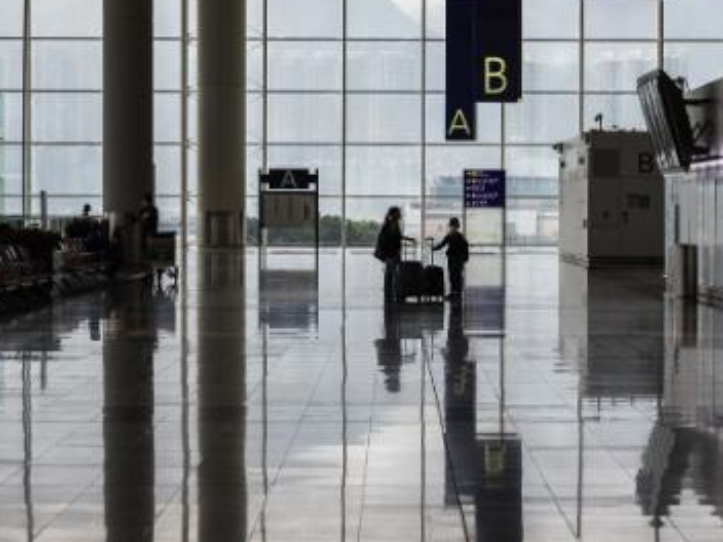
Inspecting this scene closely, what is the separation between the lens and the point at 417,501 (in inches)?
317

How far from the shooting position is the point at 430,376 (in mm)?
13977

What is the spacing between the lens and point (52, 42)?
4968cm

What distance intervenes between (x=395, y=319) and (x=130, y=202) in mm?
13610

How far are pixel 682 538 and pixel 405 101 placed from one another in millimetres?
42983

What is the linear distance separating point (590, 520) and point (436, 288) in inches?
692

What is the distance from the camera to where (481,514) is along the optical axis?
7718 millimetres

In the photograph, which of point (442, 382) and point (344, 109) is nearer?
point (442, 382)

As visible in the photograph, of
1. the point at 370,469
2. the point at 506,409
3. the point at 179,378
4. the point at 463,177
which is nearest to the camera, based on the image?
the point at 370,469

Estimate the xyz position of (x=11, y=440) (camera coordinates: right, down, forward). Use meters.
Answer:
(-2.26, 1.10, 10.29)

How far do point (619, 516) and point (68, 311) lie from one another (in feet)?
53.6

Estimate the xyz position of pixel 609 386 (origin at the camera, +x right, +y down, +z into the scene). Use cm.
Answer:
(210, 99, 1312)

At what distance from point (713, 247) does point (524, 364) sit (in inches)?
432

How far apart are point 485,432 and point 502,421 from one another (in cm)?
52

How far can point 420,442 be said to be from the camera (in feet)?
32.9

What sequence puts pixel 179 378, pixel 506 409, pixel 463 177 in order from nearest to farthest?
pixel 506 409 < pixel 179 378 < pixel 463 177

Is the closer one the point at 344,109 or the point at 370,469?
the point at 370,469

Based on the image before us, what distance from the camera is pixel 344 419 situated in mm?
11116

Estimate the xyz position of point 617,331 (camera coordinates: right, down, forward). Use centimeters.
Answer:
(320, 76, 1936)

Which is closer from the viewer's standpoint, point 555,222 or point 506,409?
point 506,409

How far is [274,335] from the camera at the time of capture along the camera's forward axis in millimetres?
18628

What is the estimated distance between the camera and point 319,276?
3484cm

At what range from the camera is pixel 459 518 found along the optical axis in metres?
7.63
